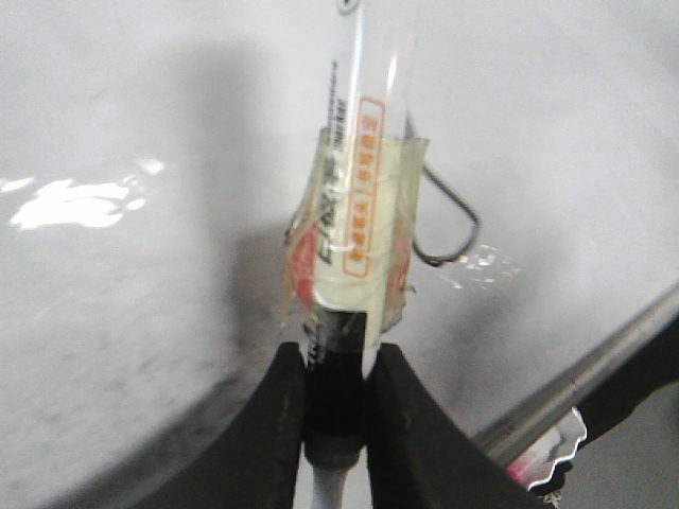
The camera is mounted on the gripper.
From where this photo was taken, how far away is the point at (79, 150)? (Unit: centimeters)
Estimated at 10.3 cm.
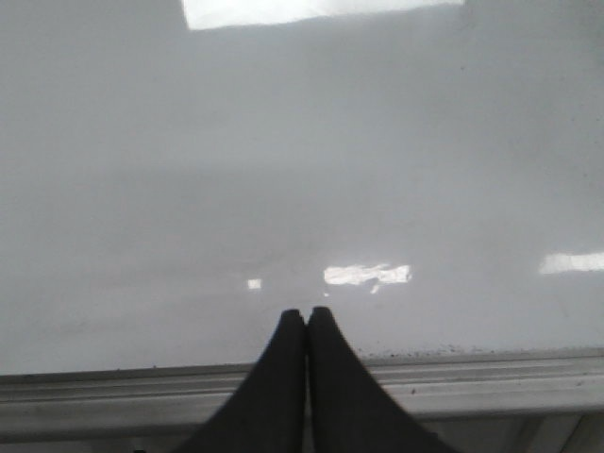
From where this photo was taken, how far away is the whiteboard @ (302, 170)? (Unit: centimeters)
Estimated at 16.3 cm.
